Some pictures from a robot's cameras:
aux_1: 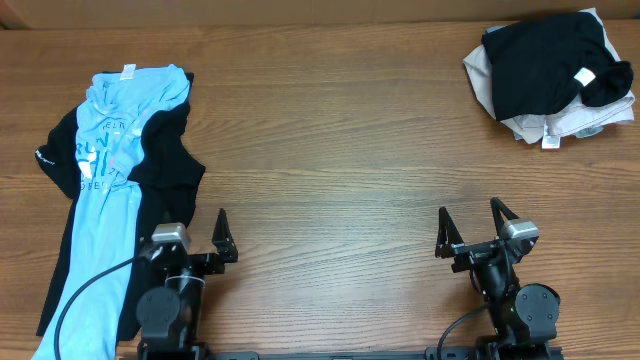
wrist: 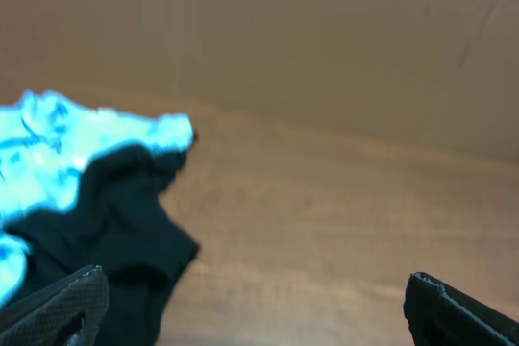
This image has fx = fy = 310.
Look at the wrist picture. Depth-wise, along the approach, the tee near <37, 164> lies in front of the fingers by 0.21 metres.
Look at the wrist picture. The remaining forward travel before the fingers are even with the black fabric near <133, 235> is 0.15 metres.
